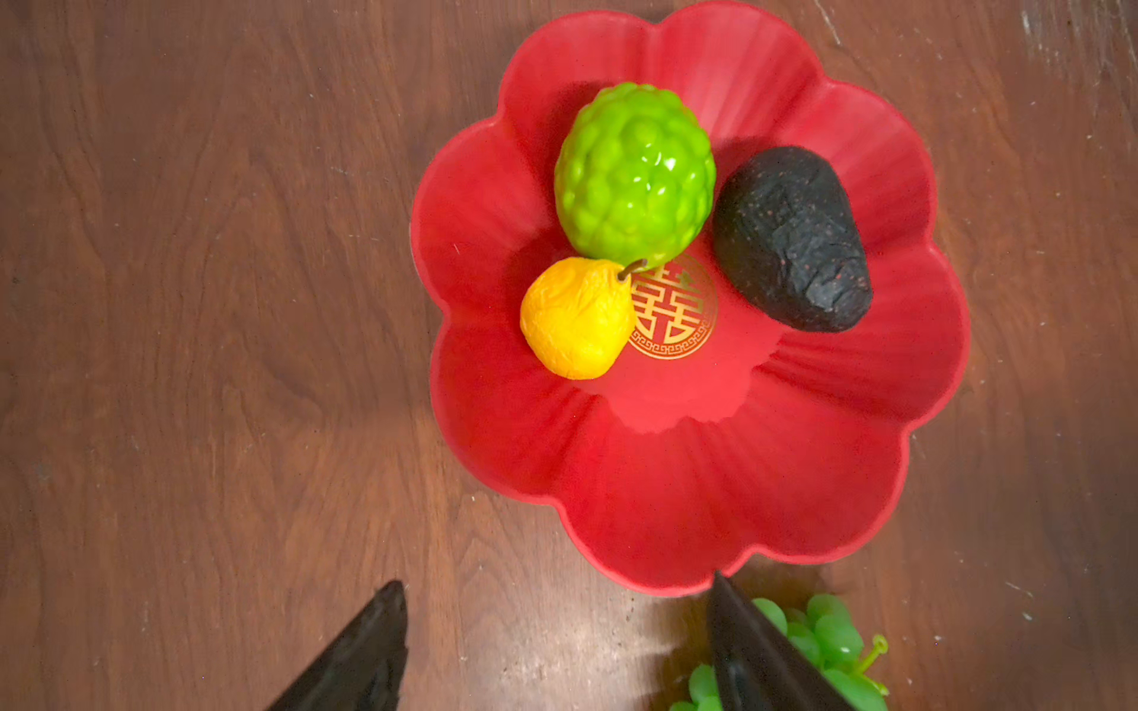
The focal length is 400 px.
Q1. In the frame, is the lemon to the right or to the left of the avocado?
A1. left

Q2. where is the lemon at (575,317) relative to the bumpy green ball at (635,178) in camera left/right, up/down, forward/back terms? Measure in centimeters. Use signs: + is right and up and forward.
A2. -2.4, -5.3, 0.7

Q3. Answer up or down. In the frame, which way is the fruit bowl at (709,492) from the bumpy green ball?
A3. down

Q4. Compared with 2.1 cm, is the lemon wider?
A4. yes

